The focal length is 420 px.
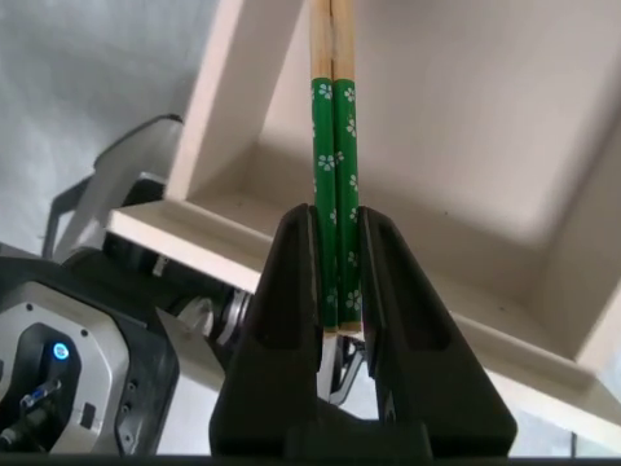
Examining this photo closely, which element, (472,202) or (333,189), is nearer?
(333,189)

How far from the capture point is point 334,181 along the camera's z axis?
0.474ft

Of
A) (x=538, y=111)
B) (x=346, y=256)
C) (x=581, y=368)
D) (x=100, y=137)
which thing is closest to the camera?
(x=346, y=256)

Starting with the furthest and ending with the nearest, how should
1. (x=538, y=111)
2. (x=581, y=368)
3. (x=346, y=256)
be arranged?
(x=538, y=111), (x=581, y=368), (x=346, y=256)

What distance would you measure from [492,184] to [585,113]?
103 mm

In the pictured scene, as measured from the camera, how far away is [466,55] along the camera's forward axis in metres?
0.42

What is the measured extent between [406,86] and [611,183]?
0.20 m

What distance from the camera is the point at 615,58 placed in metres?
0.39

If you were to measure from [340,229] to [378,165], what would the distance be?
0.33 meters

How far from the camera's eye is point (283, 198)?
18.28 inches

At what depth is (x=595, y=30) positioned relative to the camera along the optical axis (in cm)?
38.5

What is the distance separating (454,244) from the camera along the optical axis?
44.8cm

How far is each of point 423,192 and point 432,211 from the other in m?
0.02

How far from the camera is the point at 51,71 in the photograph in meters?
0.91

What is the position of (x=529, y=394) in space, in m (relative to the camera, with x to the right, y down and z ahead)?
(0.144, 0.106, 0.277)

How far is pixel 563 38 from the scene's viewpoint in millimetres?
393

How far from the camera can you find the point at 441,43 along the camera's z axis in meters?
0.42

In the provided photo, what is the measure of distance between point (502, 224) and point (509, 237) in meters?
0.01

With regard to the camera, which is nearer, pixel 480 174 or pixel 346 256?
pixel 346 256

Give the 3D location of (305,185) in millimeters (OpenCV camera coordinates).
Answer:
(-5, -51, 460)

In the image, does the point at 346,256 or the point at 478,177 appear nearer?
the point at 346,256

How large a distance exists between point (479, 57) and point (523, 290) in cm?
23.7

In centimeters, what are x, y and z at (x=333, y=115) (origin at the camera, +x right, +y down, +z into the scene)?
(0.8, -4.1, 15.0)
